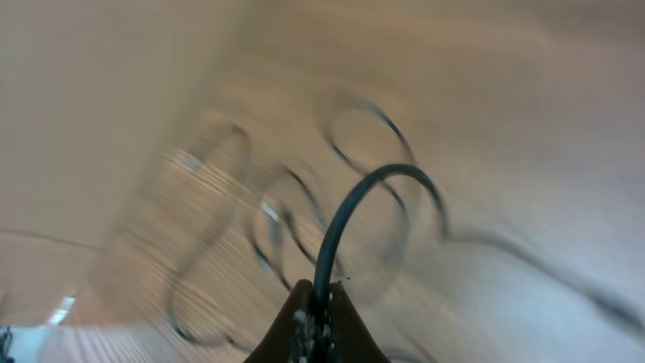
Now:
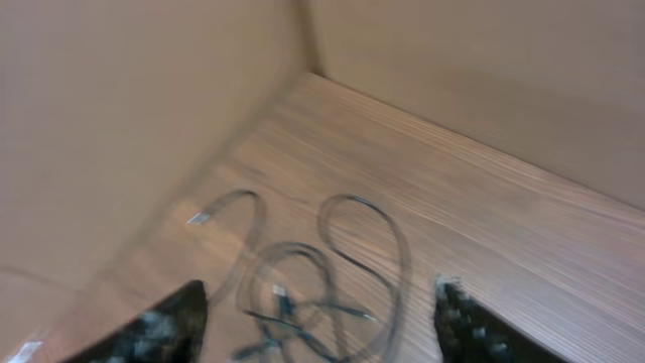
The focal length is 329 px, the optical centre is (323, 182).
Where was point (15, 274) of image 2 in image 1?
[32, 237]
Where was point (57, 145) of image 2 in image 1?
[25, 105]
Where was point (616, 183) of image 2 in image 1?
out of view
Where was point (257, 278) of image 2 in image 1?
[252, 208]
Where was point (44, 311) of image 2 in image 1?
[74, 270]
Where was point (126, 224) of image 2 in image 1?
[126, 181]
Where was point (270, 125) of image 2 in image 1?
[250, 58]
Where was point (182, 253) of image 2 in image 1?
[182, 199]
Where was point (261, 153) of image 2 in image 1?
[244, 88]
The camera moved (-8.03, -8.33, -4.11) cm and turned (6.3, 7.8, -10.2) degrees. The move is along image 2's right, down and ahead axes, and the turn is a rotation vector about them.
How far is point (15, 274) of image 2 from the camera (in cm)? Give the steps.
Match in image 1: (32, 237)
Lens distortion: small
Corrected for the turn = (32, 237) rotated by (-6.3, -7.8, 10.2) degrees = (-76, 220)
Disparity in x = -76 - 15 = -91 px
Pixels from centre = -76 - 323 = -399 px
Depth = (focal length * move right - pixels from centre * move ahead) / disparity = (329 * (-8.03) - (-399) * (-4.11)) / (-91) = (-2641.87 - 1639.89) / (-91) = -4281.76 / (-91) = 47.1 cm
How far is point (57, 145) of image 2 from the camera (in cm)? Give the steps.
Match in image 1: (25, 105)
Lens distortion: small
Corrected for the turn = (25, 105) rotated by (-6.3, -7.8, 10.2) degrees = (-38, 73)
Disparity in x = -38 - 57 = -95 px
Pixels from centre = -38 - 323 = -361 px
Depth = (focal length * move right - pixels from centre * move ahead) / disparity = (329 * (-8.03) - (-361) * (-4.11)) / (-95) = (-2641.87 - 1483.71) / (-95) = -4125.58 / (-95) = 43.4 cm
